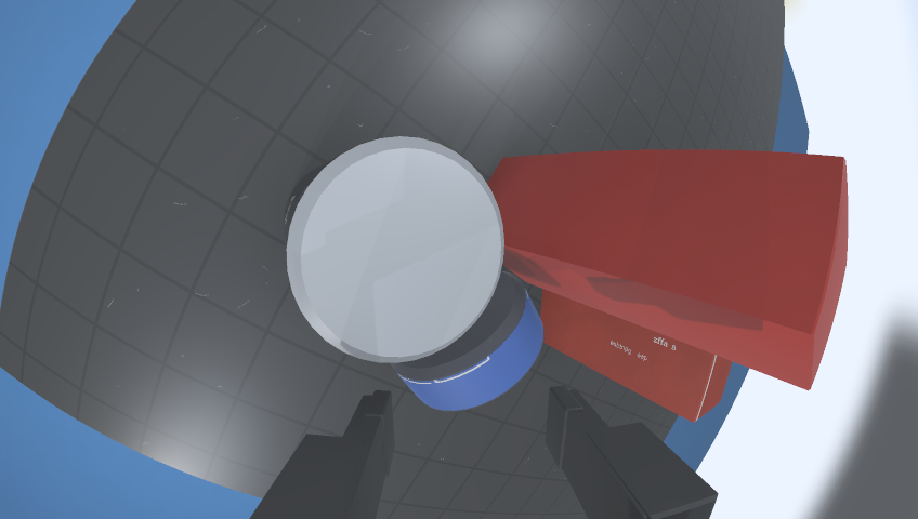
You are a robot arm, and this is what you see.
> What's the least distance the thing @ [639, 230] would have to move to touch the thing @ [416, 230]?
Approx. 3.5 cm.
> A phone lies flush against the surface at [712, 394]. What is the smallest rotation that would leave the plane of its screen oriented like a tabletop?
Approx. 0 deg.
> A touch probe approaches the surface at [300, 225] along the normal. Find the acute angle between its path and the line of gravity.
Approx. 44 deg.
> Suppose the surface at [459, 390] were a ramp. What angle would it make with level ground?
Approx. 34 deg.
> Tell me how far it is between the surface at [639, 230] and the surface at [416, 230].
Approx. 8.3 cm.
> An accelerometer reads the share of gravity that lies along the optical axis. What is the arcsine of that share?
Approx. 61 deg.
